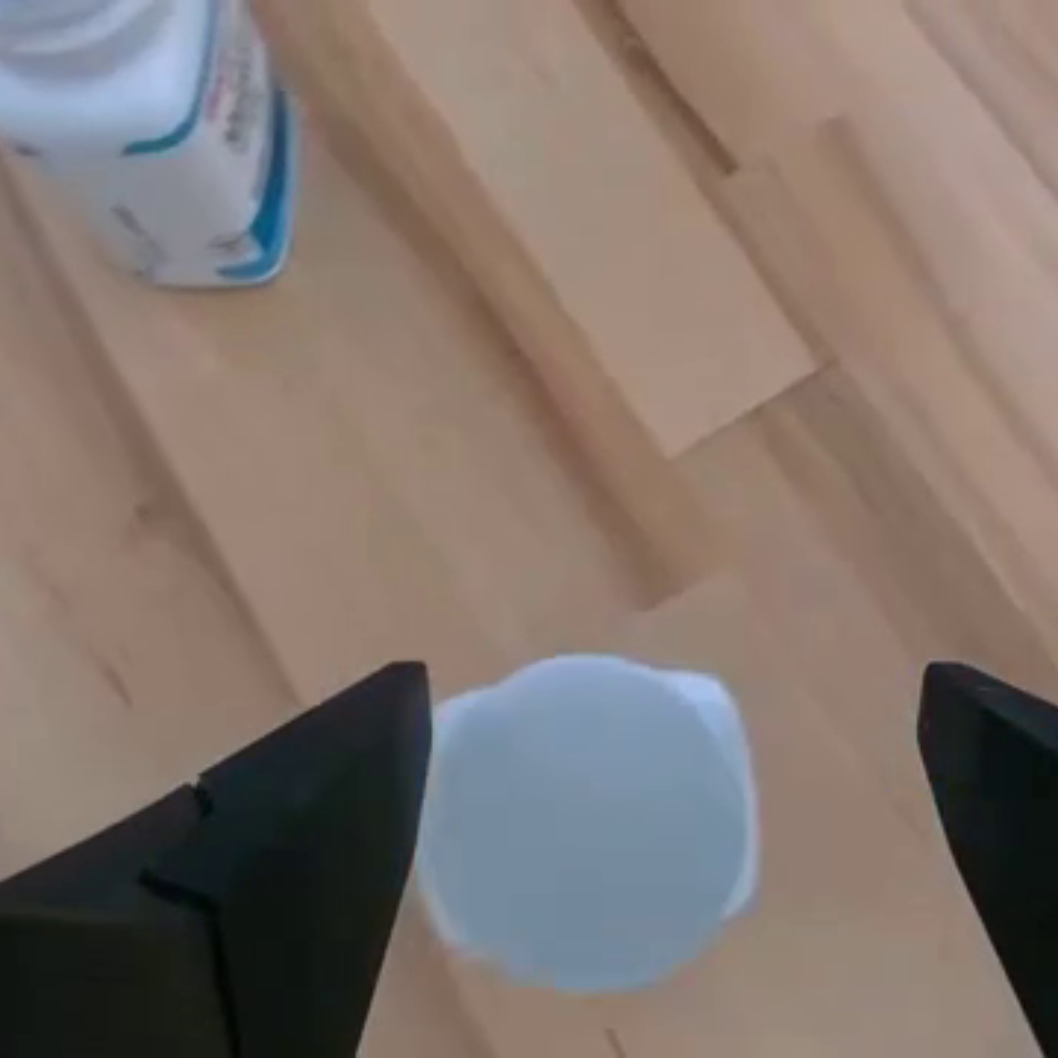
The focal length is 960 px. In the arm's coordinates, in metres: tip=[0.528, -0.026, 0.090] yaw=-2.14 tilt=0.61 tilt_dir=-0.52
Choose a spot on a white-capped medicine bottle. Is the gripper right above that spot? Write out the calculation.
White-capped medicine bottle: at (127, 92)
Where the gripper would land: (681, 703)
Offset right in the image ≈ -0.089 m
Offset up in the image ≈ 0.101 m
Image right, in the arm's axes = (cos(yaw), sin(yaw)) = (cos(-2.14), sin(-2.14)) = (-0.539, -0.842)
Image up, in the arm's axes = (-sin(yaw), cos(yaw)) = (0.842, -0.539)
Move = offset right × image right + offset up × image up = -0.089 × (-0.539, -0.842) + 0.101 × (0.842, -0.539) = (0.133, 0.020) m
New position = tip + move = (0.528, -0.026) + (0.133, 0.020) = (0.661, -0.006) m
Distance to move = √(0.133² + 0.020²) = 0.134 m
Lined up (within 0.02 m)? 0.134 ≥ 0.02, so no
